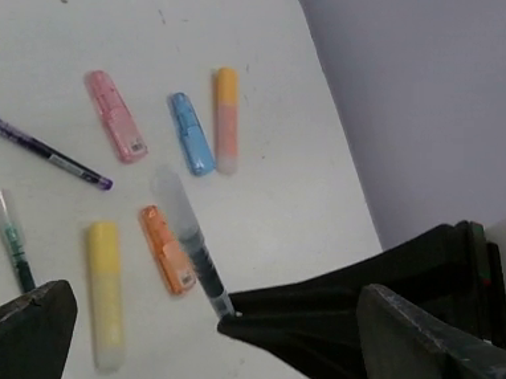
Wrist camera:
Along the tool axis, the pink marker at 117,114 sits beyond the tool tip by 293 mm.
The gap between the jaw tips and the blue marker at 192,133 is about 392 mm.
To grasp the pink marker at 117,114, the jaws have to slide left.
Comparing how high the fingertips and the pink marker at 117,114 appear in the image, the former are lower.
